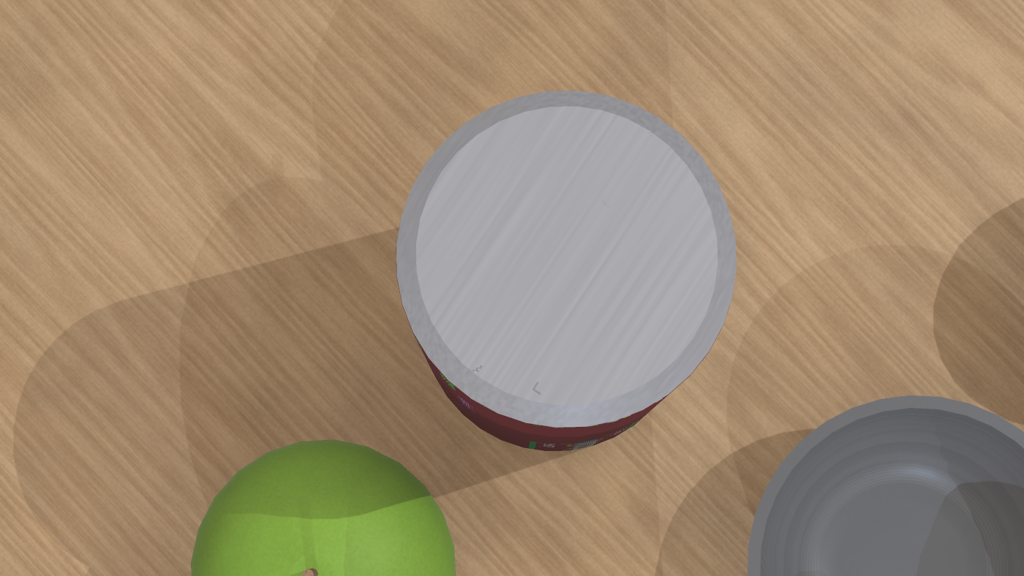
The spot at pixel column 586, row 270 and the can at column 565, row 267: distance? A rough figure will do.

roughly 4 millimeters

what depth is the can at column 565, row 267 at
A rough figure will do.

roughly 386 millimeters

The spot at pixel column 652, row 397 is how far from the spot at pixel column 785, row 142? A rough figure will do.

roughly 146 millimeters

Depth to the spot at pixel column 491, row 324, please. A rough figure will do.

roughly 384 millimeters

